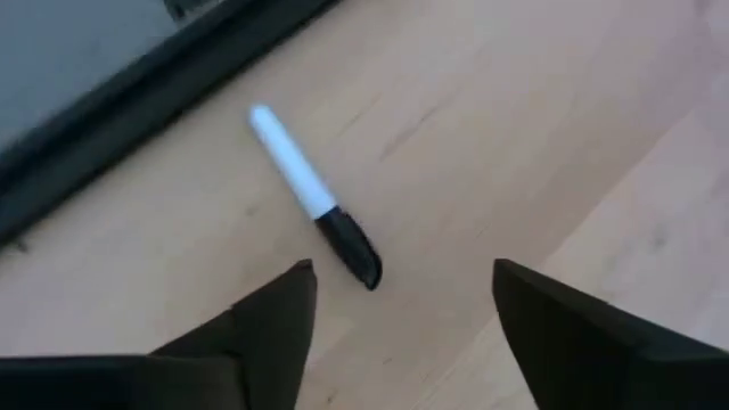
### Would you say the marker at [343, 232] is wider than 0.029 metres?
No

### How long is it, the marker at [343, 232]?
0.088 metres

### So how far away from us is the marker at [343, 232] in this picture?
0.150 metres

